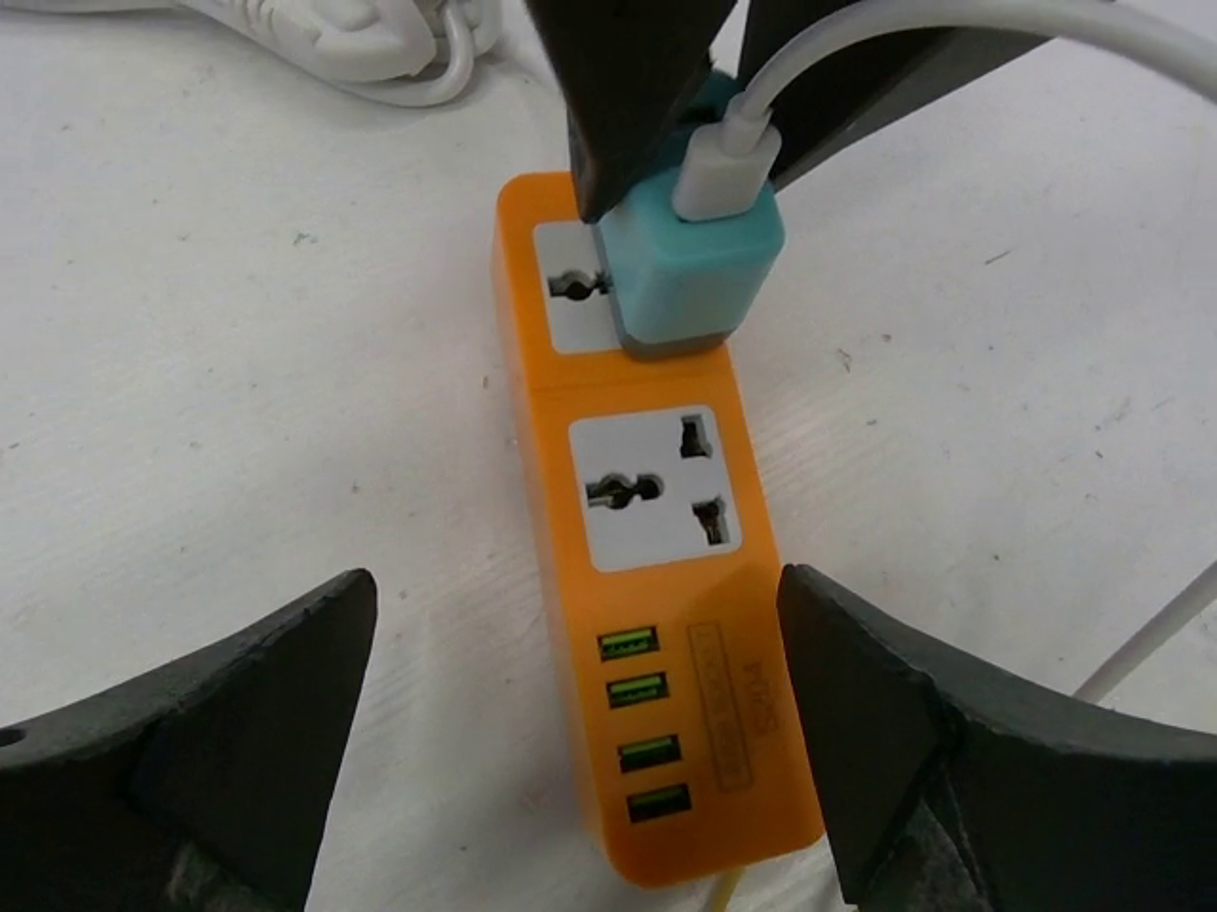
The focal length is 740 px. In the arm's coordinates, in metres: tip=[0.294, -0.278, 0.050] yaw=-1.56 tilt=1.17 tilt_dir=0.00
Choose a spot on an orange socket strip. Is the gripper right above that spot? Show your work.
Orange socket strip: pixel (691, 774)
Spot straight below the gripper: (580, 588)
Offset right in the picture ~ 0.023 m
Offset up in the picture ~ -0.036 m
Picture right, in the arm's axes = (cos(yaw), sin(yaw)) = (cos(-1.56), sin(-1.56)) = (0.011, -1.000)
Picture up, in the arm's axes = (-sin(yaw), cos(yaw)) = (1.000, 0.011)
Move = offset right * picture right + offset up * picture up = 0.023 * (0.011, -1.000) + (-0.036) * (1.000, 0.011) = (-0.036, -0.023) m
Target = tip + move = (0.294, -0.278) + (-0.036, -0.023) = (0.258, -0.301) m
Distance to move = sqrt((-0.036)**2 + (-0.023)**2) = 0.043 m
Lined up (within 0.02 m)? 0.043 >= 0.02, so no
